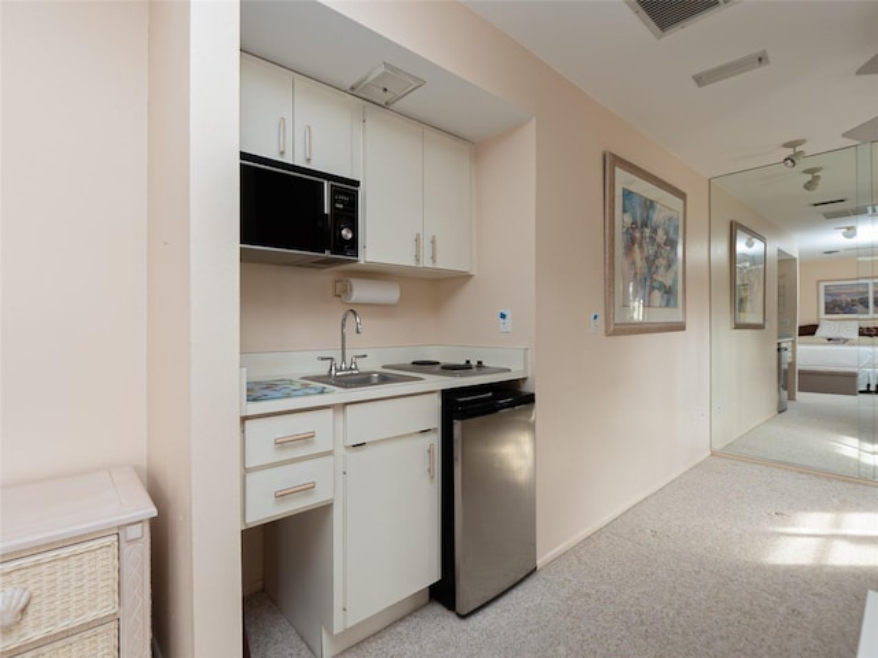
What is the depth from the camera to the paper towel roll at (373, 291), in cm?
223.3
